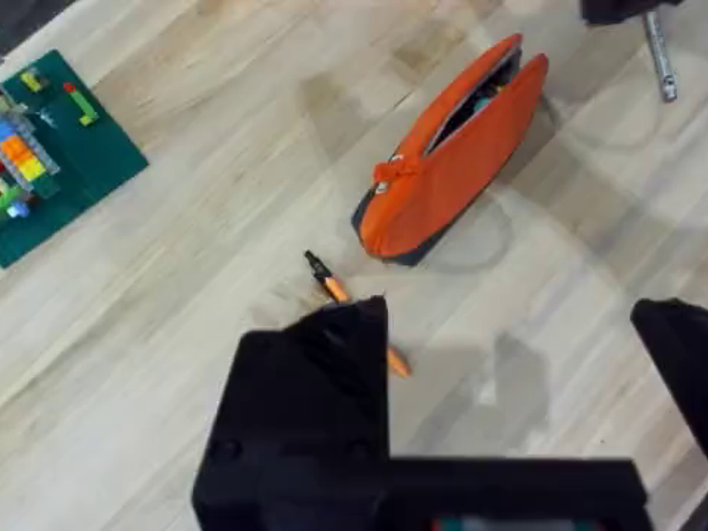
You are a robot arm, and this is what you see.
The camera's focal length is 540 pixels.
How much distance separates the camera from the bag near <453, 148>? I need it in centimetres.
Roughly 42.7 cm.
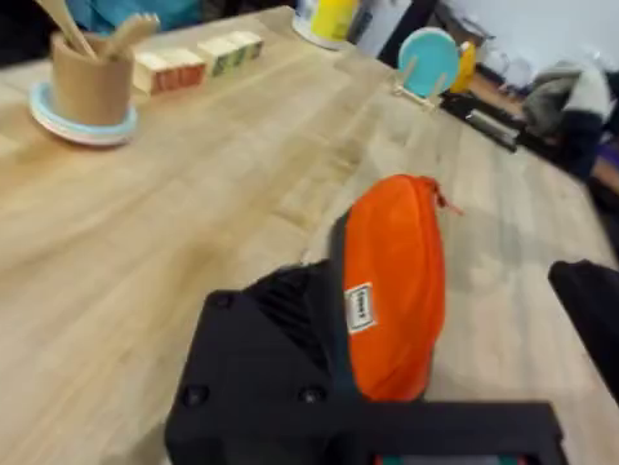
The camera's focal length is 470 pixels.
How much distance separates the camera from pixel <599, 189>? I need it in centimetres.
Roughly 191.9 cm.
